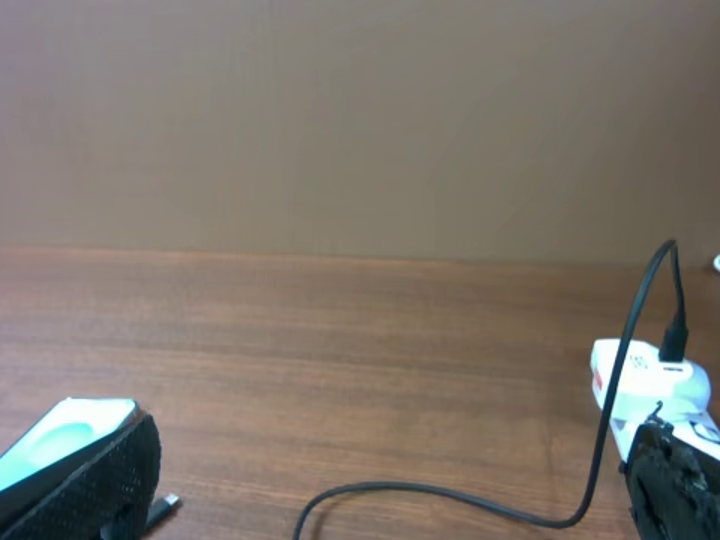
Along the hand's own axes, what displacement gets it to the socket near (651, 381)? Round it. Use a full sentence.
Using the gripper's own axes, the move from the fingertips to the socket near (651, 381) is 0.17 metres right, 0.13 metres down and 0.19 metres forward.
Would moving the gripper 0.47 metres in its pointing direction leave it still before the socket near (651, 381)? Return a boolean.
false
